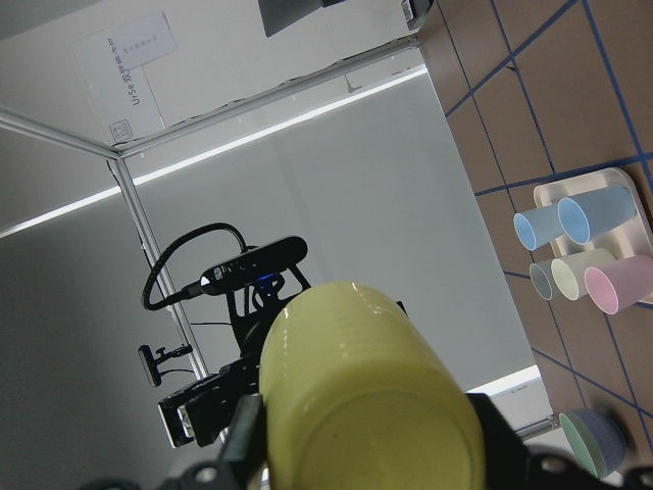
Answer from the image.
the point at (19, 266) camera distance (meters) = 2.32
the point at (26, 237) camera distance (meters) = 2.31
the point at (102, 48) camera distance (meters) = 2.37
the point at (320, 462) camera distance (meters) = 0.12
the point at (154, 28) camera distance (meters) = 2.37
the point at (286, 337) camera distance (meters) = 0.16
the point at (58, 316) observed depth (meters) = 2.33
